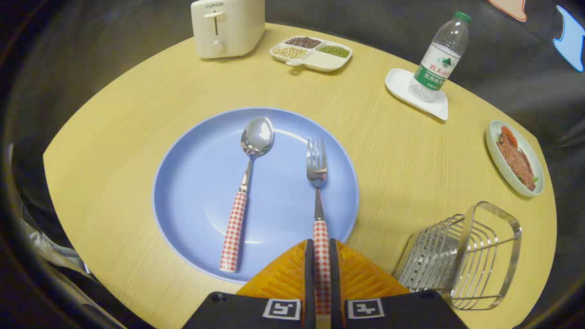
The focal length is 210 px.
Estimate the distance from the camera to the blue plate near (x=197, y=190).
8.6 inches
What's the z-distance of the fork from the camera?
8.4 inches
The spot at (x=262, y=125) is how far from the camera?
10.3 inches
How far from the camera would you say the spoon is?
8.5 inches
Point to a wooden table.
(x=410, y=158)
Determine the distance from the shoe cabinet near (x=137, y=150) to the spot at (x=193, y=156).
The camera can't see the shoe cabinet from here.
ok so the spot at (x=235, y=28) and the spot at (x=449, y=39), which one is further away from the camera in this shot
the spot at (x=235, y=28)
